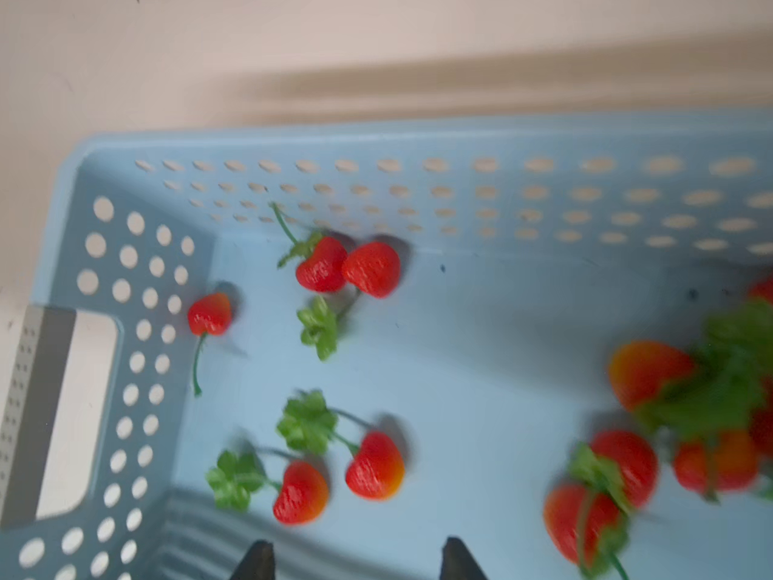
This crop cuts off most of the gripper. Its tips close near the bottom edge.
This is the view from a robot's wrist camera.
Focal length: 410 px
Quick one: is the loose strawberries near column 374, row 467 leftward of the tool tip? No
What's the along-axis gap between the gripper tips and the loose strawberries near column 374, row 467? I'd say 7.2 centimeters.
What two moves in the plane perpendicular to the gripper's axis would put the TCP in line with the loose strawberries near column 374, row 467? It's 1.3 centimeters right and 3.9 centimeters down.
